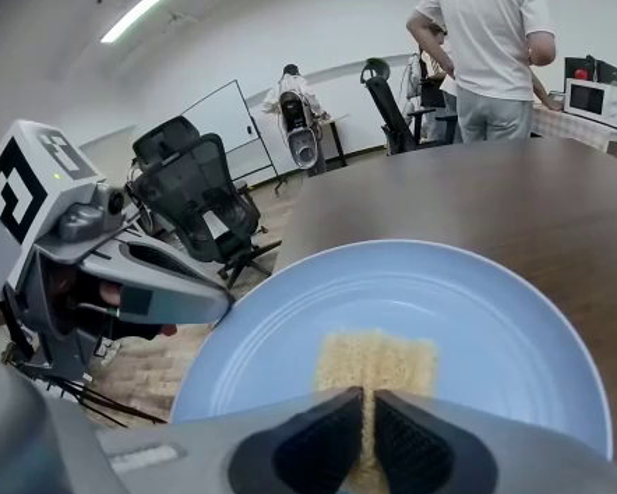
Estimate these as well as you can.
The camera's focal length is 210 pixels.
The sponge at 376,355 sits 107 millimetres from the camera.
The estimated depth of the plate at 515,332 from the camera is 79 millimetres.
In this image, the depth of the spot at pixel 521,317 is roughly 79 millimetres.
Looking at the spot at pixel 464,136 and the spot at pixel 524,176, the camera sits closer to the spot at pixel 524,176.
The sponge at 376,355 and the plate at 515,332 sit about 89 millimetres from each other.
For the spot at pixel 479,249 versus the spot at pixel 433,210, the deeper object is the spot at pixel 433,210.
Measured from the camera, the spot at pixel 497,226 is 173 millimetres away.
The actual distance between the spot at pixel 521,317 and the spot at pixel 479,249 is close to 100 millimetres.
